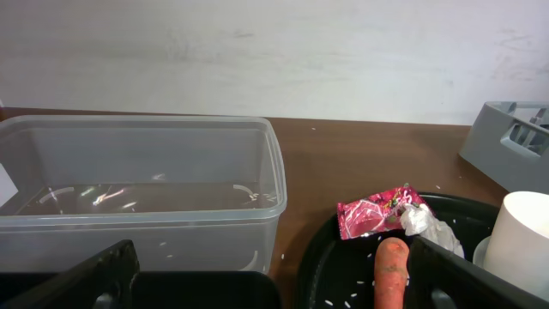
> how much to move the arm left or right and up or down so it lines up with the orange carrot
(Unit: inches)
4.5 inches to the right, then 5.4 inches down.
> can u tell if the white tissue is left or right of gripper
Right.
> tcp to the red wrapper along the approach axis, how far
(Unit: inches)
Approximately 7.9 inches.
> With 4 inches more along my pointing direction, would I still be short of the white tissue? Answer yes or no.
Yes.
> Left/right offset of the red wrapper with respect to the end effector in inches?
4.5 inches to the right.
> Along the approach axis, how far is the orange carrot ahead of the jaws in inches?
Approximately 5.1 inches.
